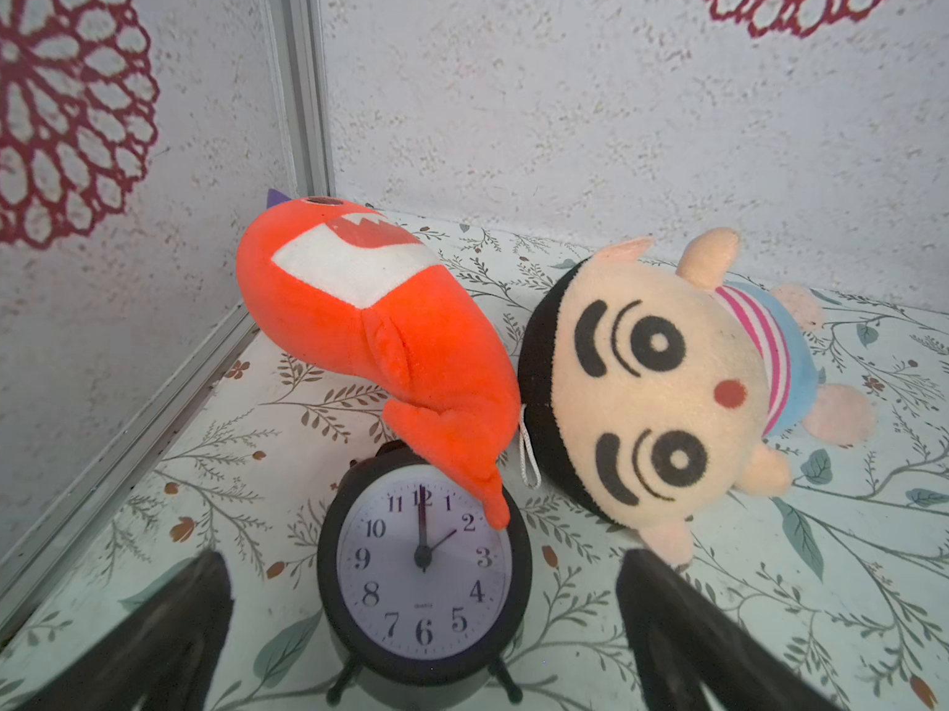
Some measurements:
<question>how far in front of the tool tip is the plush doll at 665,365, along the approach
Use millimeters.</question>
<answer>around 73 mm</answer>
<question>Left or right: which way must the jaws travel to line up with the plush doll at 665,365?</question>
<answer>right</answer>
